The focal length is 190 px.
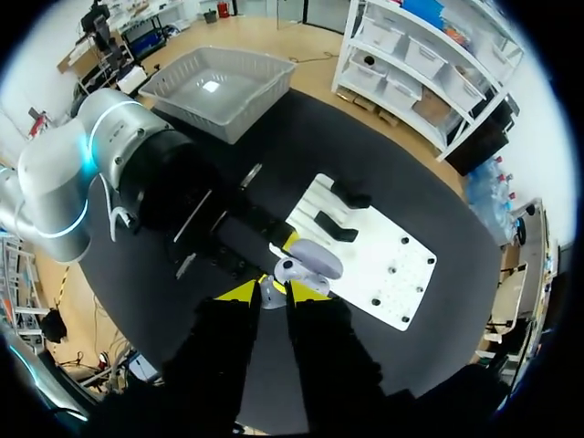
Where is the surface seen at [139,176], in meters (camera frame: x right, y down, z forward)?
(-0.078, -0.020, 0.085)

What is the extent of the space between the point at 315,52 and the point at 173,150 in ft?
8.12

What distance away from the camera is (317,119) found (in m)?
0.37

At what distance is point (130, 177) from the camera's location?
0.287 ft

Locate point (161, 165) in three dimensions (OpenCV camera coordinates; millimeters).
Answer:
(-63, -25, 88)

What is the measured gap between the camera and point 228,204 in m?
0.17

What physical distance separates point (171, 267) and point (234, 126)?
266mm

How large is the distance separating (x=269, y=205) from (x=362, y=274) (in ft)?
0.62

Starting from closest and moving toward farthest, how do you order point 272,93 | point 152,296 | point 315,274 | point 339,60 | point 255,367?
point 315,274 → point 255,367 → point 152,296 → point 272,93 → point 339,60

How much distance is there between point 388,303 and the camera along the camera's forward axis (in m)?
0.26

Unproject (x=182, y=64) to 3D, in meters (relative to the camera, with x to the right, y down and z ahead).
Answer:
(-0.280, -0.429, 0.379)

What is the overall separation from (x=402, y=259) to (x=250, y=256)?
262 mm

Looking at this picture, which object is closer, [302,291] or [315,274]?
[302,291]

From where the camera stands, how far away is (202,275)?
279 mm

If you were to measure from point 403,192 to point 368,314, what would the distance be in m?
0.24

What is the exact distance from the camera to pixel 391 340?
24.3cm

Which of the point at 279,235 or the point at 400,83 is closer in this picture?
the point at 279,235

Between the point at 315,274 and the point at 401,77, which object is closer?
the point at 315,274

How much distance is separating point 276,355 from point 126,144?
33.9 centimetres

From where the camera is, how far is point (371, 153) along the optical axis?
1.152 feet

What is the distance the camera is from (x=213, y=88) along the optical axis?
1.351 feet

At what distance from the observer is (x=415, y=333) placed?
0.797 feet

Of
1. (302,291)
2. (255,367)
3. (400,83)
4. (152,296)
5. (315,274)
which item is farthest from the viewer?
(400,83)
